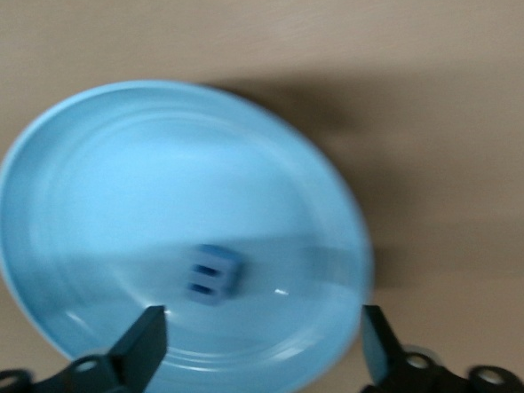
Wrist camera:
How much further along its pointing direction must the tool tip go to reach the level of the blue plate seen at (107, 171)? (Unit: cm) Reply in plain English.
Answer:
In the gripper's forward direction, the gap from the tips to the blue plate seen at (107, 171) measures 2.4 cm.
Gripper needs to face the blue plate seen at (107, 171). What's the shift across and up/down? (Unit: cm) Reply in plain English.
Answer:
In the plane perpendicular to the gripper's axis, the tool must move to align with the blue plate seen at (107, 171) by 8.6 cm to the left and 6.7 cm up.
